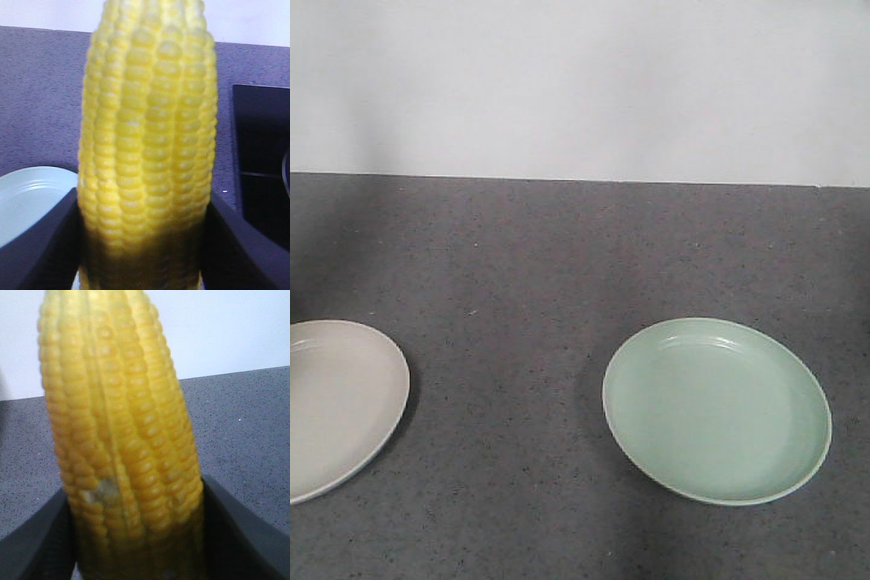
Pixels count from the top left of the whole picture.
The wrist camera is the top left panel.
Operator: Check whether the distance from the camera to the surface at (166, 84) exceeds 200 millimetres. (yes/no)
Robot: No.
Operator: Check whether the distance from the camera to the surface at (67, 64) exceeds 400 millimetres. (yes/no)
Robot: Yes.
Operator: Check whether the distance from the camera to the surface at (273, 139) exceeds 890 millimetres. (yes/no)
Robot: No.
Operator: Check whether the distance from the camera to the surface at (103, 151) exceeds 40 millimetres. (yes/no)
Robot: Yes.
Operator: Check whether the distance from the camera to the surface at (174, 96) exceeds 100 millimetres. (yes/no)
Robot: No.
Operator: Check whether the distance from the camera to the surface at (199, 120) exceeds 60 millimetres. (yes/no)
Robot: Yes.
